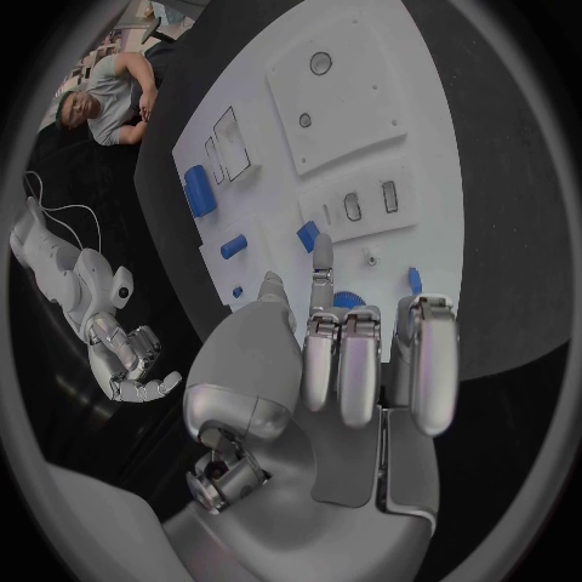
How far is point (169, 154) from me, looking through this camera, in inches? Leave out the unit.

9.0

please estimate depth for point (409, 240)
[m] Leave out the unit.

0.133

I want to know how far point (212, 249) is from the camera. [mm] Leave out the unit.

247

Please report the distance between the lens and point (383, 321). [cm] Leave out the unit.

18.2

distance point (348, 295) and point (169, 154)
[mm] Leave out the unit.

386

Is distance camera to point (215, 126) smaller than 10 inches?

yes

